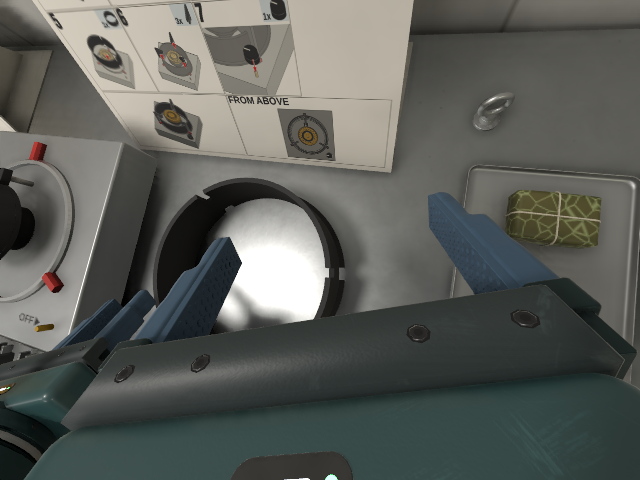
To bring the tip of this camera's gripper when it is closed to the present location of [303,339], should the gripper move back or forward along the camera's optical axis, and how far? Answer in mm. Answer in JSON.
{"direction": "back", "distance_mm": 90}

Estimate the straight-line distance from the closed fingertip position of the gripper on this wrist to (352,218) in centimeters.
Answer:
21.5

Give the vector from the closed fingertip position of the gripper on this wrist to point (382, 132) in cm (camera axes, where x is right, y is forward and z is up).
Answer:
(6.9, 16.1, 12.1)

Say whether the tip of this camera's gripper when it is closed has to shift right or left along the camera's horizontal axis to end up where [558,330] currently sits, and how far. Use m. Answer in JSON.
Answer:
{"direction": "right", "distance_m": 0.040}

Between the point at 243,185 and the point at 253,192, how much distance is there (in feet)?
0.09

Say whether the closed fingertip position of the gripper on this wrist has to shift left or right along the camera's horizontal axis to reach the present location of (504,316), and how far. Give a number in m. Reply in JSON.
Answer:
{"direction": "right", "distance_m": 0.034}

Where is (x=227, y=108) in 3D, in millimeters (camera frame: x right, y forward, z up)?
(-119, 346, 169)

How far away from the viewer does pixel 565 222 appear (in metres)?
0.28

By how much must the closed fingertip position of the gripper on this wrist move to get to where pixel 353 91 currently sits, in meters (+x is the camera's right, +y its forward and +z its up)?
(0.032, 0.134, 0.154)

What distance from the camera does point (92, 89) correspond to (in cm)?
51.2

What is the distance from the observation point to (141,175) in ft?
1.34

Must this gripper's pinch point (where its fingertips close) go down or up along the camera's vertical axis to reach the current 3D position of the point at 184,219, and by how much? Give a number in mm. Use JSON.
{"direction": "up", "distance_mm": 22}

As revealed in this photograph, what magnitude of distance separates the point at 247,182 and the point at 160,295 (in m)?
0.18

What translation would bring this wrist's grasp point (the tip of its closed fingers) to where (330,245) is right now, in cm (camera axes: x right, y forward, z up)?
(0.8, 16.1, -1.1)

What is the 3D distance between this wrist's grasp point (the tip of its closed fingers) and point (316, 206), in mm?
228

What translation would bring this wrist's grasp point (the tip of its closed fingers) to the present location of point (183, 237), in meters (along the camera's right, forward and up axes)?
(-0.192, 0.217, -0.001)

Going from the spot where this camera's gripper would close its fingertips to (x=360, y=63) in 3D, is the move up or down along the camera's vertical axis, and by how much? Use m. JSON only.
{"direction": "up", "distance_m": 0.169}

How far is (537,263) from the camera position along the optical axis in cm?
8.1

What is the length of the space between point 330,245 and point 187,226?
0.20 m

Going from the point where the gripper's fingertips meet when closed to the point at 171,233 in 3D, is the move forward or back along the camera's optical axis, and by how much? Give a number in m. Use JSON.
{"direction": "forward", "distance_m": 0.195}
